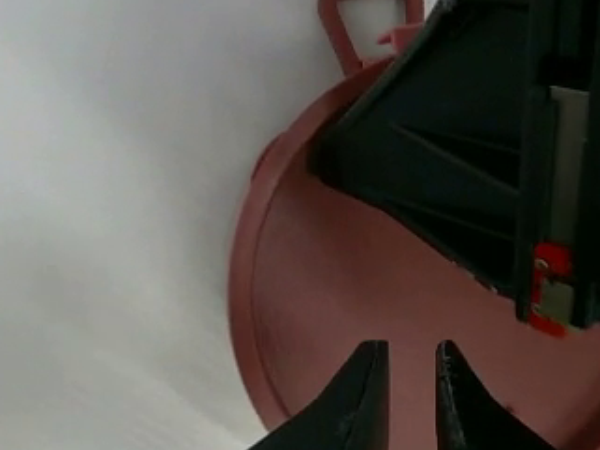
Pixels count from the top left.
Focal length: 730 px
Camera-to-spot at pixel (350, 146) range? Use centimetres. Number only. 18.9
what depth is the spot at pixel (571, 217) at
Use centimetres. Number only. 12.1
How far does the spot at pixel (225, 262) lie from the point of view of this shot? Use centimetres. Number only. 27.1
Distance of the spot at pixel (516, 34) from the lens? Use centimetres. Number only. 13.8
